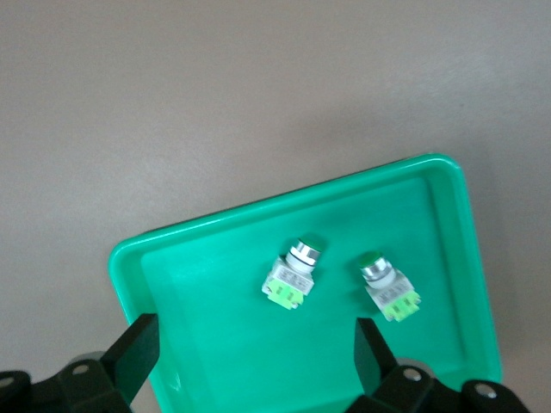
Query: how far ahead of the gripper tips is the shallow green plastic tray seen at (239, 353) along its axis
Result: 174mm
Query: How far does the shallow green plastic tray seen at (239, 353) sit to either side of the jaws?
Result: left 30mm
